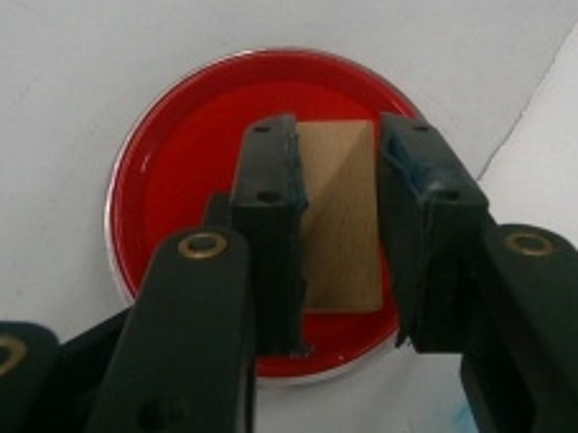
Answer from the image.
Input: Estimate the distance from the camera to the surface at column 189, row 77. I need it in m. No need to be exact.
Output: 0.13 meters.
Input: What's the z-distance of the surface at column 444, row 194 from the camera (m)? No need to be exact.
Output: 0.08 meters.
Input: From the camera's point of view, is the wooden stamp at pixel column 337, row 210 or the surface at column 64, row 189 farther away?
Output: The surface at column 64, row 189.
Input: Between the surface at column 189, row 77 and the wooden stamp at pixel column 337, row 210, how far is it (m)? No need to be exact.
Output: 0.05 meters.
